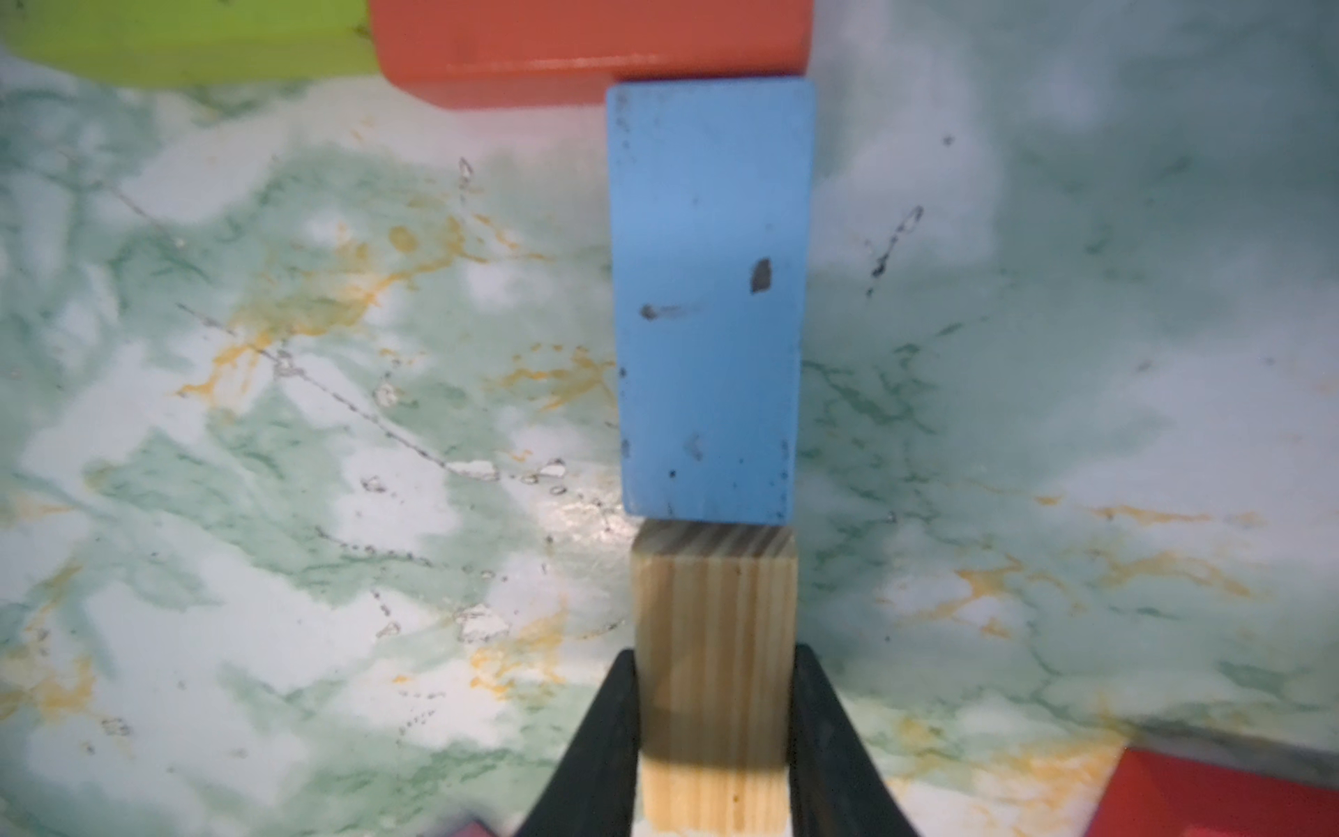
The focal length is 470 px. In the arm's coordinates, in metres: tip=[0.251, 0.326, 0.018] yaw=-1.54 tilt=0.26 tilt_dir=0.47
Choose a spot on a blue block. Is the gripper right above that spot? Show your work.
Blue block: pixel (710, 290)
Going straight down, the gripper lands at: (698, 675)
Gap right in the image ≈ 0.002 m
Gap up in the image ≈ 0.071 m
Image right, in the arm's axes = (cos(yaw), sin(yaw)) = (cos(-1.54), sin(-1.54)) = (0.031, -1.000)
Image up, in the arm's axes = (-sin(yaw), cos(yaw)) = (1.000, 0.031)
Move = gap right × image right + gap up × image up = 0.002 × (0.031, -1.000) + 0.071 × (1.000, 0.031) = (0.071, 0.000) m
Goal = tip + move = (0.251, 0.326) + (0.071, 0.000) = (0.322, 0.326) m
Length of the move = √(0.071² + 0.000²) = 0.071 m
Lined up (within 0.02 m)? 0.071 ≥ 0.02, so no
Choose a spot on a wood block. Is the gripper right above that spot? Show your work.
Wood block: pixel (713, 609)
Going straight down, the gripper lands at: (698, 675)
Gap right in the image ≈ 0.004 m
Gap up in the image ≈ 0.022 m
Image right, in the arm's axes = (cos(yaw), sin(yaw)) = (cos(-1.54), sin(-1.54)) = (0.031, -1.000)
Image up, in the arm's axes = (-sin(yaw), cos(yaw)) = (1.000, 0.031)
Move = gap right × image right + gap up × image up = 0.004 × (0.031, -1.000) + 0.022 × (1.000, 0.031) = (0.022, -0.003) m
Goal = tip + move = (0.251, 0.326) + (0.022, -0.003) = (0.273, 0.323) m
Length of the move = √(0.022² + (-0.003)²) = 0.022 m
Lined up (within 0.02 m)? 0.022 ≥ 0.02, so no
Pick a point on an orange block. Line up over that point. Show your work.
Orange block: pixel (579, 44)
Going straight down, the gripper lands at: (698, 675)
Gap right in the image ≈ -0.016 m
Gap up in the image ≈ 0.101 m
Image right, in the arm's axes = (cos(yaw), sin(yaw)) = (cos(-1.54), sin(-1.54)) = (0.031, -1.000)
Image up, in the arm's axes = (-sin(yaw), cos(yaw)) = (1.000, 0.031)
Move = gap right × image right + gap up × image up = -0.016 × (0.031, -1.000) + 0.101 × (1.000, 0.031) = (0.101, 0.019) m
Goal = tip + move = (0.251, 0.326) + (0.101, 0.019) = (0.352, 0.345) m
Length of the move = √(0.101² + 0.019²) = 0.103 m
Already lined up (within 0.02 m)? 0.103 ≥ 0.02, so no
